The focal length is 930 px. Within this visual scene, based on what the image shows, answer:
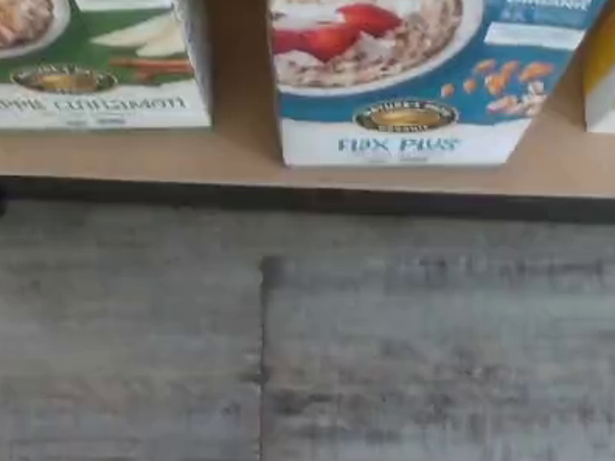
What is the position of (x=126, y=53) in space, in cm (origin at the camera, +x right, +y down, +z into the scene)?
(-8.2, -8.0, 43.1)

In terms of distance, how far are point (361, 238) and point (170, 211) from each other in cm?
12.6

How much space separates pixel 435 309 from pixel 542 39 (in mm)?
251

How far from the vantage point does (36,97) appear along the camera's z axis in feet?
1.575

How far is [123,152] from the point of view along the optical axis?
0.539 meters

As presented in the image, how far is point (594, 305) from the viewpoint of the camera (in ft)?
1.961

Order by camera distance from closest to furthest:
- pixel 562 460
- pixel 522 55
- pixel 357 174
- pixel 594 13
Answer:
pixel 594 13 → pixel 522 55 → pixel 357 174 → pixel 562 460

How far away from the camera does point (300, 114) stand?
45.1 centimetres

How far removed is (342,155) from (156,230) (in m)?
0.163

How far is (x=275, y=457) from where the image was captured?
582mm

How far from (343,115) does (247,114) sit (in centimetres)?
10.4

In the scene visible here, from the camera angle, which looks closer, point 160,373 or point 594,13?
point 594,13

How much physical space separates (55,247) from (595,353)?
354 mm

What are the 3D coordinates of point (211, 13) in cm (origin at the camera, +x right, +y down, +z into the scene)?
(-5.5, -12.5, 55.2)

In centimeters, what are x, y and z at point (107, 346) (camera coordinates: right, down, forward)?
(-12.8, 7.5, 59.8)

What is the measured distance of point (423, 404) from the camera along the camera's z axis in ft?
1.924

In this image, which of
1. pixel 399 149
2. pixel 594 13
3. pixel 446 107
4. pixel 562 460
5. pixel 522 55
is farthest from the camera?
pixel 562 460

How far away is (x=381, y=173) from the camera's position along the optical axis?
0.533m

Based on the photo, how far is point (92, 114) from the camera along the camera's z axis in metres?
0.505

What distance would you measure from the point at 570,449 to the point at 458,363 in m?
0.086

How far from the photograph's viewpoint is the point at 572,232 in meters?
0.607

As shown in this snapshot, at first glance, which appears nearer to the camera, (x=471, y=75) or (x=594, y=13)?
(x=594, y=13)

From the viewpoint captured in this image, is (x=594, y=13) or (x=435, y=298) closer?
(x=594, y=13)
